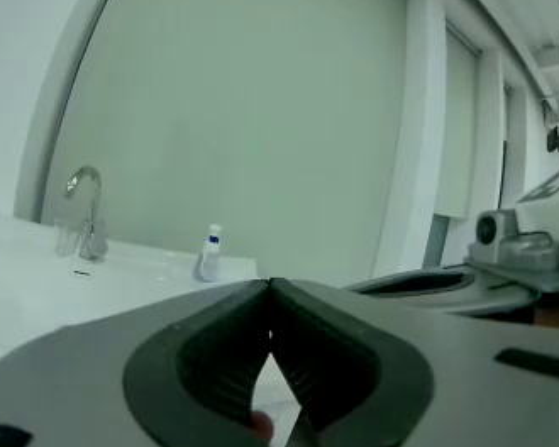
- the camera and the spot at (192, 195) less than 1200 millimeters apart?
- yes
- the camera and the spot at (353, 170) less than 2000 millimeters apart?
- yes
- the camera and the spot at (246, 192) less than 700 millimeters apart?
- no
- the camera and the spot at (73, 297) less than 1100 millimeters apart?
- yes
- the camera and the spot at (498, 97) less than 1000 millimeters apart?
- no
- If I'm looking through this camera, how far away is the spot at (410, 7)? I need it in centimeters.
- approx. 124.3 centimeters
